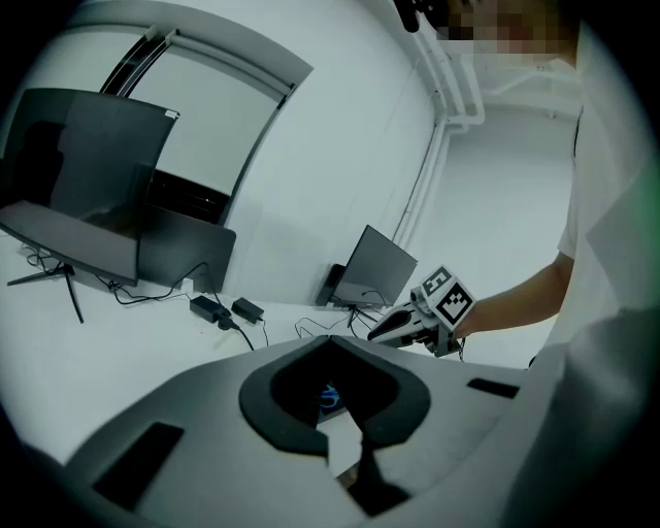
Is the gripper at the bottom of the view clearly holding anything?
Nothing clearly visible

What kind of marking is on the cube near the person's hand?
It has black-and-white square patterns that look like fiducial markers.

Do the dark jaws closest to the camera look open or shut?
Open, with a gap between them

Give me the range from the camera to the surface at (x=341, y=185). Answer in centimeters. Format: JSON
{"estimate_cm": 74.0}

